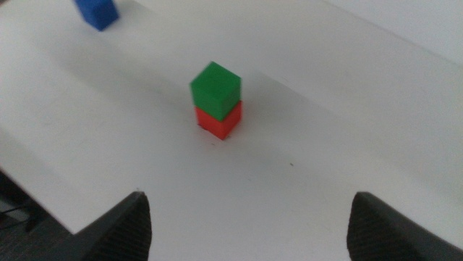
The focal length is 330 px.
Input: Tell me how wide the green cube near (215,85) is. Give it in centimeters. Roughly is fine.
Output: 7 cm
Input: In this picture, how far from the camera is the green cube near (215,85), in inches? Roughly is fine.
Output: 17 in
